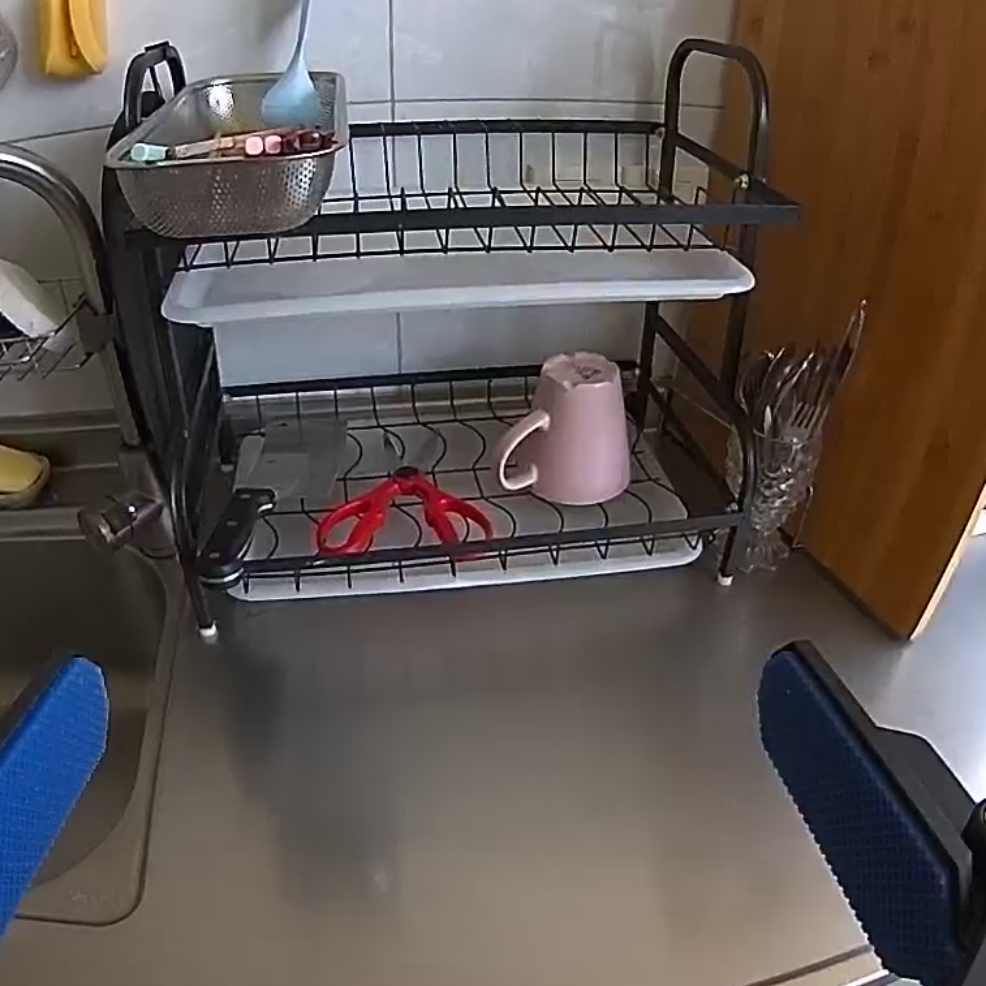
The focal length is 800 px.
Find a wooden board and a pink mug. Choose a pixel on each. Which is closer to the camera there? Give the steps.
Wooden board: pixel (939, 85), depth ~ 43.3 cm
Pink mug: pixel (577, 461), depth ~ 61.8 cm
Depths: 43.3 < 61.8
Closer: wooden board
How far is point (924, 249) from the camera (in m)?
0.478
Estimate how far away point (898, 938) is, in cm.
6.4
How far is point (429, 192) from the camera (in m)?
0.683
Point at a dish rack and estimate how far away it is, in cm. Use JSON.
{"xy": [584, 209], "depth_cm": 42.3}
